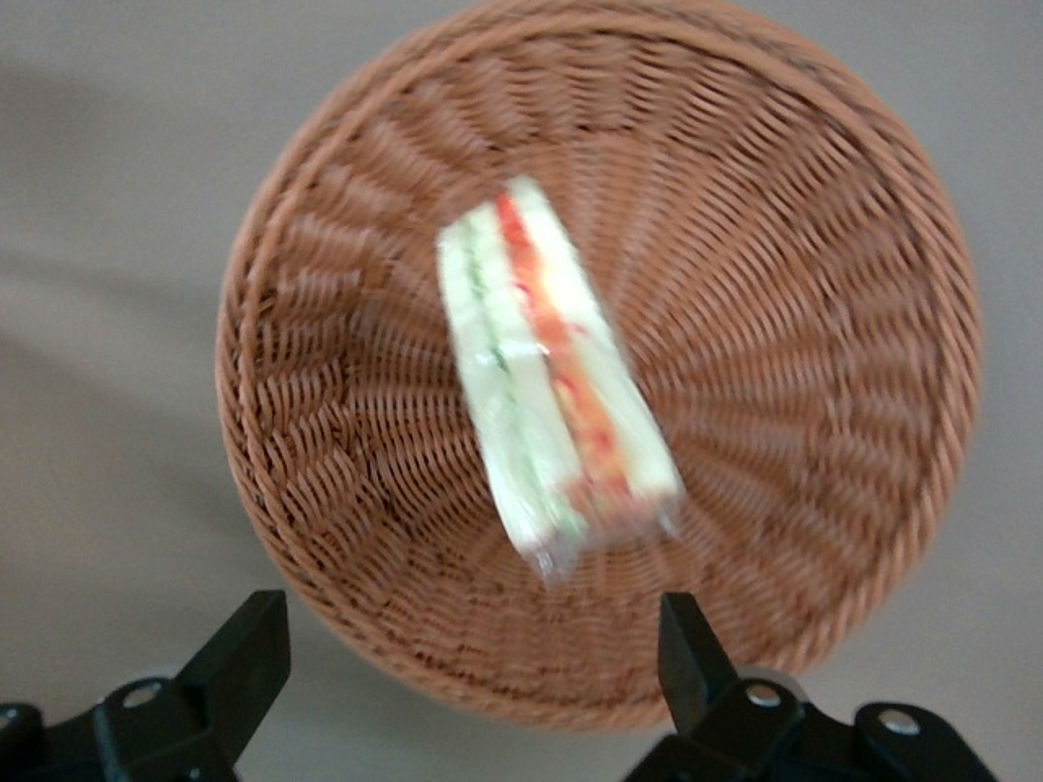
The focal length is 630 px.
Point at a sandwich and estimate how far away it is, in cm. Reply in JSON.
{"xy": [550, 375], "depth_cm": 19.4}
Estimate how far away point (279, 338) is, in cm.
25.4
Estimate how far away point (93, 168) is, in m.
0.279
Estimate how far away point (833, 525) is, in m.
0.275
